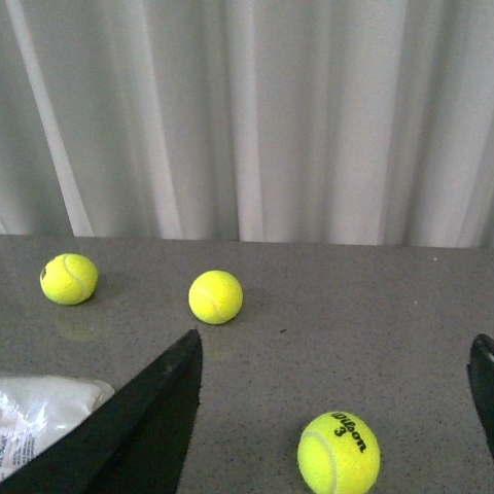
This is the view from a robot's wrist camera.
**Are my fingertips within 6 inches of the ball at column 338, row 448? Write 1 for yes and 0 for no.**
0

